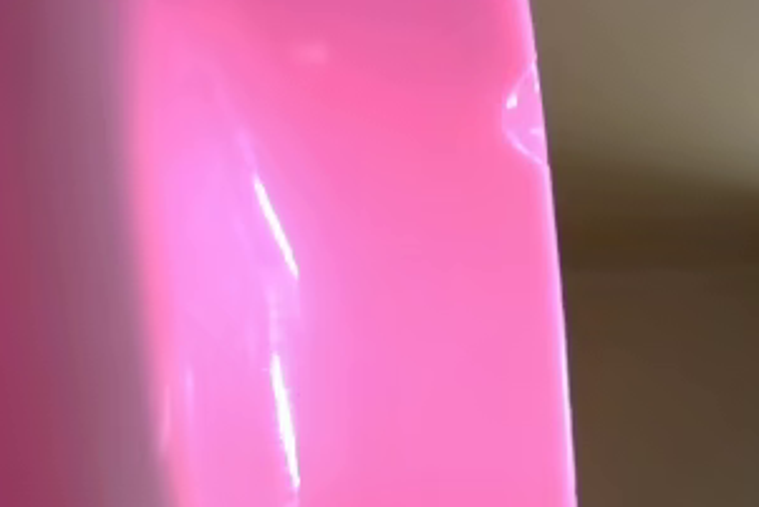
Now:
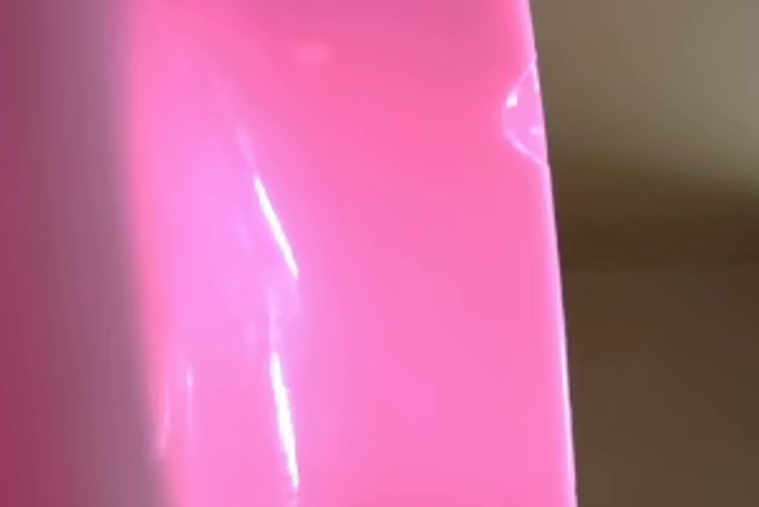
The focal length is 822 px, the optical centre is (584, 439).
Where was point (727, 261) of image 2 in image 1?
[729, 260]
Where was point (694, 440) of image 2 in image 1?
[697, 438]
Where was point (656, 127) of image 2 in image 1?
[658, 128]
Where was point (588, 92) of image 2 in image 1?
[590, 93]
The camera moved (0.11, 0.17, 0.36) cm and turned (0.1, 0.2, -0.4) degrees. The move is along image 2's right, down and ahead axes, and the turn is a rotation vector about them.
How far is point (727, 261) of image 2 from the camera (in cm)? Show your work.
Match in image 1: (729, 260)
Lens distortion: small
Corrected for the turn = (729, 260) rotated by (-0.1, -0.2, 0.4) degrees = (727, 263)
Disparity in y = 263 - 261 = 2 px, too small to triangulate
Depth by eye ≈ 90.9 cm
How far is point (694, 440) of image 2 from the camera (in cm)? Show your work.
Match in image 1: (697, 438)
Lens distortion: small
Corrected for the turn = (697, 438) rotated by (-0.1, -0.2, 0.4) degrees = (694, 440)
Disparity in x = 694 - 694 = 0 px, too small to triangulate
Depth by eye ≈ 87.1 cm
